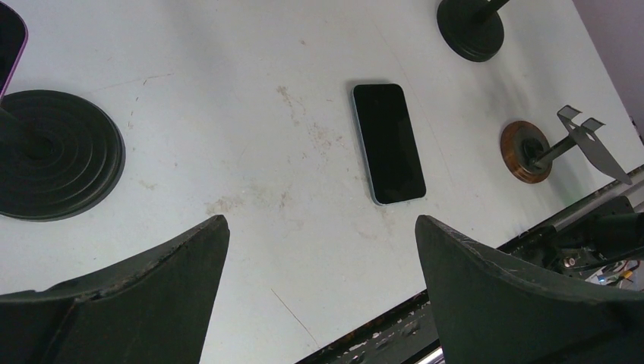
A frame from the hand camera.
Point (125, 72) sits 31.4 centimetres from the camera.
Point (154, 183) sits 30.2 centimetres from the camera.
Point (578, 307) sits 5.3 centimetres from the camera.
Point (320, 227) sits 34.6 centimetres from the camera.
